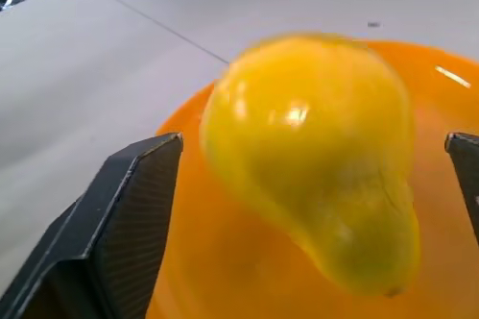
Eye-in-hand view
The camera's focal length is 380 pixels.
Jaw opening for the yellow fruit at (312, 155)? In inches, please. 3.1 inches
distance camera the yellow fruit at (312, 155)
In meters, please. 0.106 meters
